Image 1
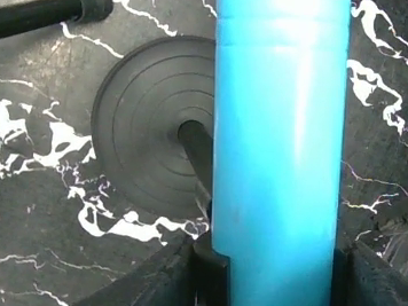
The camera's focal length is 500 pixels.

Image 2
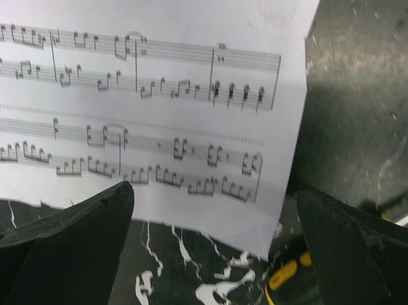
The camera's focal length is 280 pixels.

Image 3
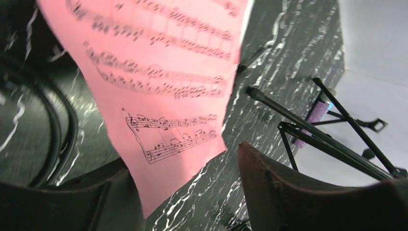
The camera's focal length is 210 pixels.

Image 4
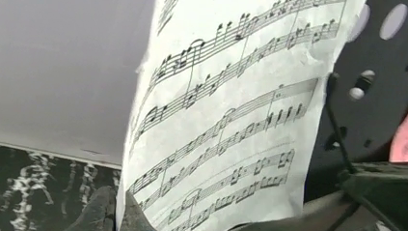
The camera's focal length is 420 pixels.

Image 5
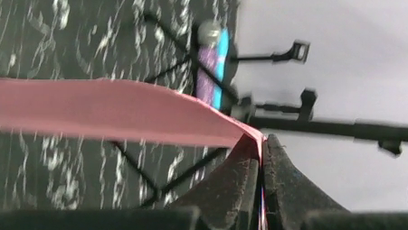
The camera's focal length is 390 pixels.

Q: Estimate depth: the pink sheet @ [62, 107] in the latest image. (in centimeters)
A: Close to 18.0 centimeters.
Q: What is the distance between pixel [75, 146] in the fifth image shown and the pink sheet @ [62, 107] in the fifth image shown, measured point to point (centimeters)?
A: About 43.9 centimeters apart.
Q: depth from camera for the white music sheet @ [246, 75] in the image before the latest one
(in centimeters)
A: 19.1 centimeters.
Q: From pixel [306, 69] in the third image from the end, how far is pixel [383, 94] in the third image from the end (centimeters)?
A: I get 57.2 centimeters.
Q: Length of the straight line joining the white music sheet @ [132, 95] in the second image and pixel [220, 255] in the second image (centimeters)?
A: Best guess: 11.5 centimeters.
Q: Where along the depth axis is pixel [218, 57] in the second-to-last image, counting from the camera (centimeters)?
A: Close to 16.9 centimeters.
